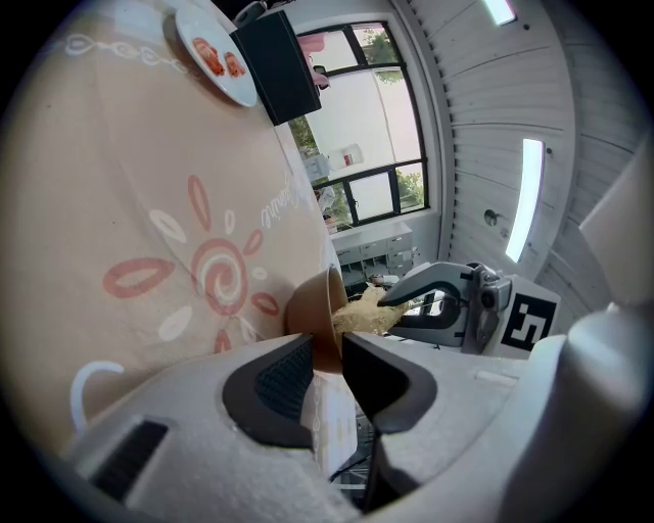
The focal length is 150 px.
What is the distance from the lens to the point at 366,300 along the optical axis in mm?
191

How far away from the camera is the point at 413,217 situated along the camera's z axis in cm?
269.2

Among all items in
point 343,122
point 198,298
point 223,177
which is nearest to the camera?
point 198,298

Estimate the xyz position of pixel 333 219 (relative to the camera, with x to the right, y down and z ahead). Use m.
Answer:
(0.125, -0.737, 2.906)

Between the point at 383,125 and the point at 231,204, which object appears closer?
the point at 231,204

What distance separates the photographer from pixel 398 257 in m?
2.622

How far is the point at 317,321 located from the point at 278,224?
0.123 meters

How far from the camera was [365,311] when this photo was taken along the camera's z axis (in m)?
0.164

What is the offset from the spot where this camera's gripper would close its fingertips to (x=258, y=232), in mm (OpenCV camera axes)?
(-70, -76, 22)

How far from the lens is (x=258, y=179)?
0.151 m

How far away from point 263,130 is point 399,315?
0.319 m

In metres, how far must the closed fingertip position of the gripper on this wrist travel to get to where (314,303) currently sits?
0.026

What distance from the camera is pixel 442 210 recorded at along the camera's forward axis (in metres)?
2.517

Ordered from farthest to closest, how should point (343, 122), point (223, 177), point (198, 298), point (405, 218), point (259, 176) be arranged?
point (405, 218) > point (343, 122) > point (259, 176) > point (223, 177) > point (198, 298)

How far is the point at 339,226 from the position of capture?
304.8 centimetres

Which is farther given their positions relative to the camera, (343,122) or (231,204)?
(343,122)

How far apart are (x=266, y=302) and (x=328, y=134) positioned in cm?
293.3

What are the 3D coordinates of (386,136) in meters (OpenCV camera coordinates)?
(1.029, -2.095, 2.168)

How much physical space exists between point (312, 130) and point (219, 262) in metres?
2.941

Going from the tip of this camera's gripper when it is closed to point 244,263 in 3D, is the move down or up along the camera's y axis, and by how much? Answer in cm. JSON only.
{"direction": "up", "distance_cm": 4.9}

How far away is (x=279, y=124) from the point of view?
23.7cm

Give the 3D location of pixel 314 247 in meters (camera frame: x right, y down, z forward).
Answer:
(-0.027, -0.020, 0.320)

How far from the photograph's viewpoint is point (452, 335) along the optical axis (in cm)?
13.9

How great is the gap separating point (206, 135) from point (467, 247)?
353.8cm

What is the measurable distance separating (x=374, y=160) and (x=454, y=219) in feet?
6.333

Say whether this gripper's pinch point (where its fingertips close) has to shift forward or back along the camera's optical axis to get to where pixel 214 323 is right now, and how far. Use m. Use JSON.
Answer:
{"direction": "back", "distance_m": 0.043}

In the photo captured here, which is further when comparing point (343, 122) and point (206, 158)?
point (343, 122)
